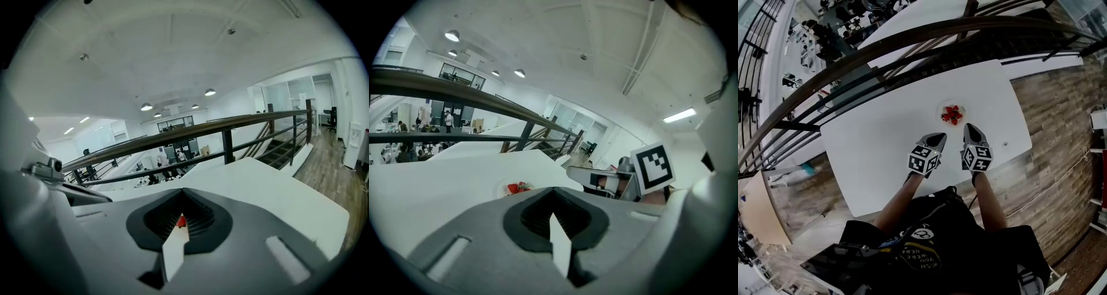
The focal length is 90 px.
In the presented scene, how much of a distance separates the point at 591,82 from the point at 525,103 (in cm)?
358.3

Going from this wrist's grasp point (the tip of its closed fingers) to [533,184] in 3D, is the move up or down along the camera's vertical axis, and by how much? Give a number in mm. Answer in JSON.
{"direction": "down", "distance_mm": 115}

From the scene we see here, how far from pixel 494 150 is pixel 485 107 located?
1895mm

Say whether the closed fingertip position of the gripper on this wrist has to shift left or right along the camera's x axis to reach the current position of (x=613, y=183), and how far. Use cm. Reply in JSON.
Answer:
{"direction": "right", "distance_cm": 9.0}

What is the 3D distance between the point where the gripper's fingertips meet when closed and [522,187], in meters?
0.218

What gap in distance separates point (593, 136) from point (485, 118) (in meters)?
7.576

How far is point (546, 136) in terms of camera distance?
157.87 inches

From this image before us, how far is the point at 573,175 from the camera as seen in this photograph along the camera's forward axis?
0.163 m

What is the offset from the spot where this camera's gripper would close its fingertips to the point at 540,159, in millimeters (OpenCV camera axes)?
(-95, 43, 488)

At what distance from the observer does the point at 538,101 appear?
4.375 m

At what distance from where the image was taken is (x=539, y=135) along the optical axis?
12.051ft

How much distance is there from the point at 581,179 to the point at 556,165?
50.5 centimetres

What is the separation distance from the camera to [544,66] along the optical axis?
3.566 meters

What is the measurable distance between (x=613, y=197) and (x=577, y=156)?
4.647 metres

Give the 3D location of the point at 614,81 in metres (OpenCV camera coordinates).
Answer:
(2.292, -2.377, 2.416)

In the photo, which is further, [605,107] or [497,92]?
[497,92]

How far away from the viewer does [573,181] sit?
55.7 centimetres

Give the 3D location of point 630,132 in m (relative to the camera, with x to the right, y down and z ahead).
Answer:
(2.760, -0.454, 2.481)

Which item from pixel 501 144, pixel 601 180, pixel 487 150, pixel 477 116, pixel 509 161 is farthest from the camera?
pixel 477 116

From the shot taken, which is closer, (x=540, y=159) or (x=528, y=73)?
(x=540, y=159)

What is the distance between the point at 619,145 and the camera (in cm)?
270.3

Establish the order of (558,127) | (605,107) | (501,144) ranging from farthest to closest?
(605,107) → (501,144) → (558,127)

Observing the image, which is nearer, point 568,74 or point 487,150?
point 487,150

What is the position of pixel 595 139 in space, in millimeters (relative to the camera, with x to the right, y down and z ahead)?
(2636, -362, 5097)

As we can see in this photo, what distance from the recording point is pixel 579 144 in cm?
505.2

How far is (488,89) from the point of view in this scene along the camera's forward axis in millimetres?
4478

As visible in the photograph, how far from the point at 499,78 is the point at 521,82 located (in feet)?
5.456
